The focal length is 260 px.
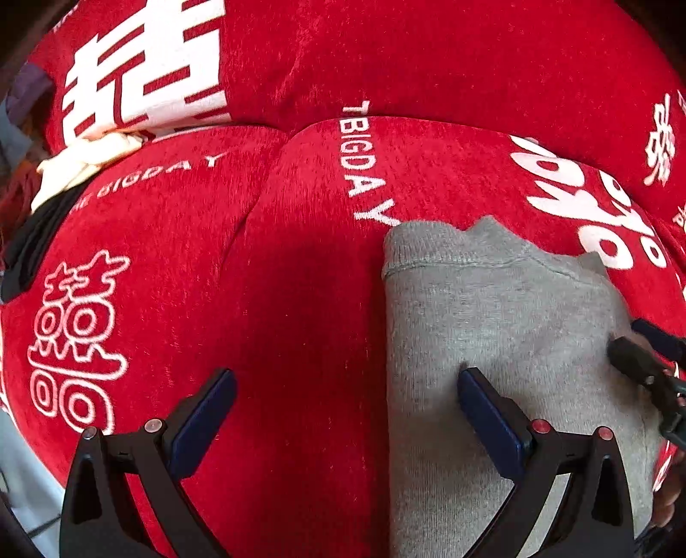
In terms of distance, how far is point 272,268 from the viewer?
17.8 cm

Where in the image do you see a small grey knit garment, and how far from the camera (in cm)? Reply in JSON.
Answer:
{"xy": [506, 326], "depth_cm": 10.3}

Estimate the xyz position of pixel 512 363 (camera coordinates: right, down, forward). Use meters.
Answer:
(0.072, 0.031, 0.095)

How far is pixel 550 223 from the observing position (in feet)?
0.61

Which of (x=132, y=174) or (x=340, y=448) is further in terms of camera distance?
(x=132, y=174)

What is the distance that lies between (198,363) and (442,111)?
1.170 ft

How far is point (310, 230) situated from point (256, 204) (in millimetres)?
85

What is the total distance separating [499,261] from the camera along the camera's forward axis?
119 millimetres

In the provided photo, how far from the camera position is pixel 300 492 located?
0.363 ft

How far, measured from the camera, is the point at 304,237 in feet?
0.61

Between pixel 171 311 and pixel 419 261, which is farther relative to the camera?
pixel 171 311

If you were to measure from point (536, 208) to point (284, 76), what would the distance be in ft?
1.02

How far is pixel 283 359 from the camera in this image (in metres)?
0.14

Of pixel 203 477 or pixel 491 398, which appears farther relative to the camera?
pixel 203 477

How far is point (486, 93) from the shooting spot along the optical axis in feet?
0.69

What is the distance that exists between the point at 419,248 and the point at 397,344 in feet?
0.15

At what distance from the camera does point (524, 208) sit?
0.19 m

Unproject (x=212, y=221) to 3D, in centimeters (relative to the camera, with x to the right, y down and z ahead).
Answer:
(-12.0, -6.4, 21.1)
